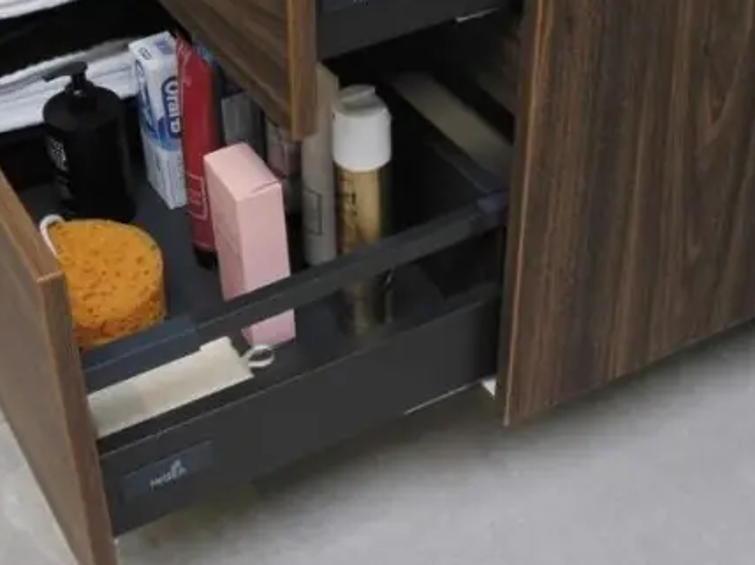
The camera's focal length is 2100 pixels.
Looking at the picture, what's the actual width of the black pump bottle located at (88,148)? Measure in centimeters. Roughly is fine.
about 6 centimeters
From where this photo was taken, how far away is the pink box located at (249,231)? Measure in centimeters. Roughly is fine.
about 146 centimeters
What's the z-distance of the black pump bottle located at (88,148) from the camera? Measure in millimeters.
about 1619 millimeters
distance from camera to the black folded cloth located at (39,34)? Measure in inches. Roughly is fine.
about 67 inches
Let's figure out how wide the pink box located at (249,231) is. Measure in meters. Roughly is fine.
about 0.05 meters
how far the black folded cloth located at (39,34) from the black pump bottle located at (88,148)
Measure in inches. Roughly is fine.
about 5 inches
